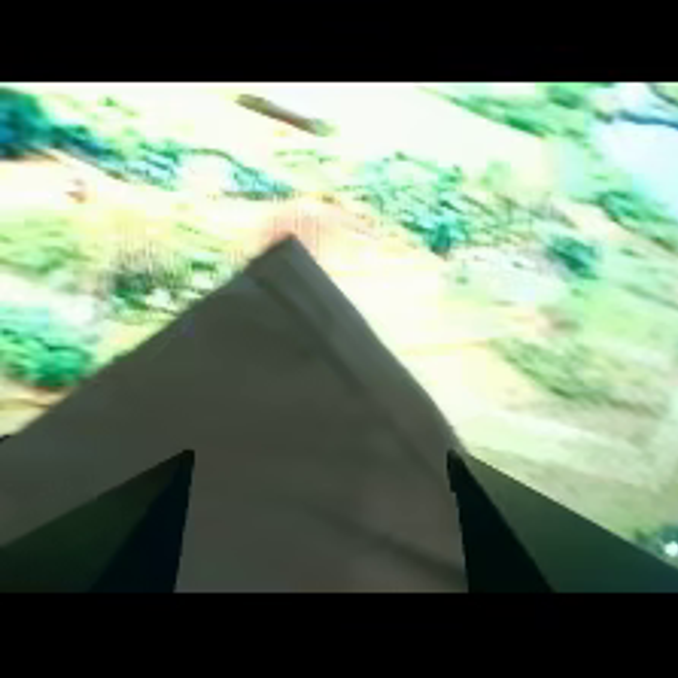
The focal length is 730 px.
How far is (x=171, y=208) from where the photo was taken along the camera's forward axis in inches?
8.85

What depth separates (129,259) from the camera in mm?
228

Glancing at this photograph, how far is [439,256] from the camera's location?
25.0 cm

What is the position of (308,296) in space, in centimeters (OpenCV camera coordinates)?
(-1.0, -1.4, 24.5)

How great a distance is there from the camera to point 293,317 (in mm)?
245

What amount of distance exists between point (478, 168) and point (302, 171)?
5.9cm

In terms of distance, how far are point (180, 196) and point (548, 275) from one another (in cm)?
13.0

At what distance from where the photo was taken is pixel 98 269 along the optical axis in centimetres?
22.7

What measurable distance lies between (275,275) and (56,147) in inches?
3.00

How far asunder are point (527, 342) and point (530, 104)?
0.274 feet

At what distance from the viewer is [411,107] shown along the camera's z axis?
23.1cm

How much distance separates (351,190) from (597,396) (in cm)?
12.9

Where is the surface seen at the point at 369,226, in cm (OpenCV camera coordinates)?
(1.0, -3.7, 24.1)

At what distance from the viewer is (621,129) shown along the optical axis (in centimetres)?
24.5

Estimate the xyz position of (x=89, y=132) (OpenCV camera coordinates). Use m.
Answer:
(-0.073, -0.061, 0.212)

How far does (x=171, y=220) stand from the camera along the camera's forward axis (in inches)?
8.90

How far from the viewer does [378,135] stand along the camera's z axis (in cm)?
23.1

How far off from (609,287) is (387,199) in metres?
0.091
